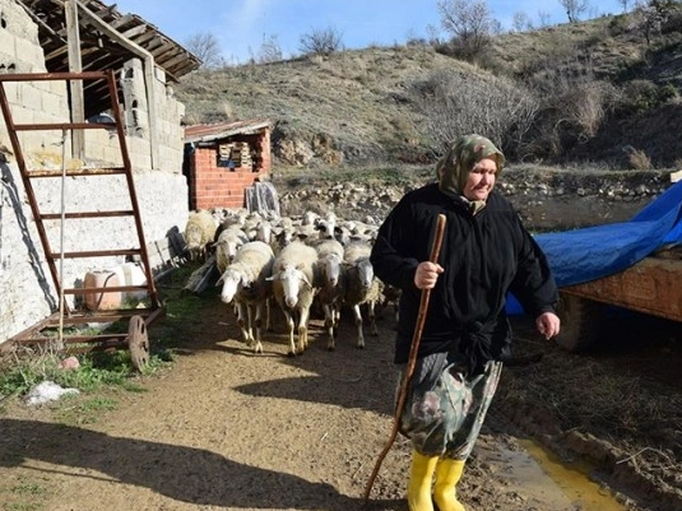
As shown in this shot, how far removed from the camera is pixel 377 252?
3124mm

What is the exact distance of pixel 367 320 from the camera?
8510 mm

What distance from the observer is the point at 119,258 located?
9442 millimetres

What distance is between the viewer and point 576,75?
110 ft

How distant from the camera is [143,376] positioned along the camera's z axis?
19.8 feet

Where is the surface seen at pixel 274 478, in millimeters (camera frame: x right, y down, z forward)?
(-401, 1358, 3905)

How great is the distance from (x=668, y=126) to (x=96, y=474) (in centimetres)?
2619

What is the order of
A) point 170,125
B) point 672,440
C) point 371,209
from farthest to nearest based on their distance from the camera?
point 371,209
point 170,125
point 672,440

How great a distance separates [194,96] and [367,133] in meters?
9.32

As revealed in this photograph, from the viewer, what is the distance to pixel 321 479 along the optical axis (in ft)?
12.7

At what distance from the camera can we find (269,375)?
243 inches

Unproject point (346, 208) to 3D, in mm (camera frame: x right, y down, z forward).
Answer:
(174, -1506, 20323)

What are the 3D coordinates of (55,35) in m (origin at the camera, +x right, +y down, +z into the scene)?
(-3.95, -3.06, 9.08)

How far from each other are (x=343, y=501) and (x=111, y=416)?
2.30m

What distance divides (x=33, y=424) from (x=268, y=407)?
5.60ft

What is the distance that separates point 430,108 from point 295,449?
26.5 metres

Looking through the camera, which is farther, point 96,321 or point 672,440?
point 96,321

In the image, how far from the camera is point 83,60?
38.6 feet

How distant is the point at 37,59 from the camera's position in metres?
7.59

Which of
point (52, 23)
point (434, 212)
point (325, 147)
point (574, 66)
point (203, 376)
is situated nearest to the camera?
point (434, 212)

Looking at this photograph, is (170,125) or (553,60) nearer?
(170,125)

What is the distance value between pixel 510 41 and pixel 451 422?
156ft

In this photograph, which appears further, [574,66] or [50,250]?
[574,66]
